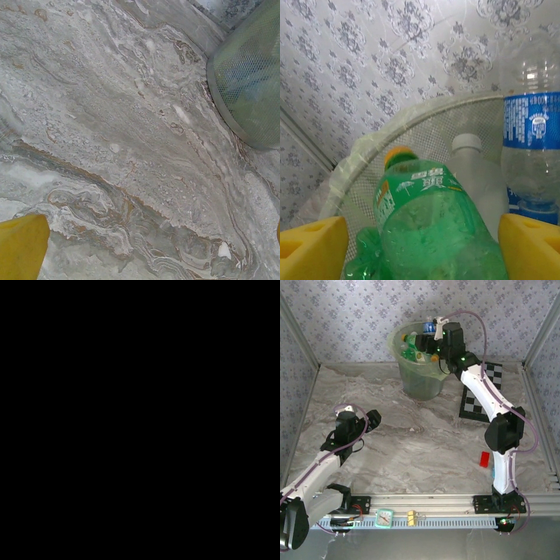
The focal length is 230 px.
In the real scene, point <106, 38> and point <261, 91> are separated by 21.1 centimetres, point to point.
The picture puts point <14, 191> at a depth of 18.8 centimetres.
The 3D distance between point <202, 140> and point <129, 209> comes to 14.6 centimetres.
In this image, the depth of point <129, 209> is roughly 22.8 centimetres.
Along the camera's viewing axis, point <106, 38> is 29.1 centimetres out.
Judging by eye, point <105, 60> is 27.8 centimetres from the camera.
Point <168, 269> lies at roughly 22.5 centimetres from the camera.
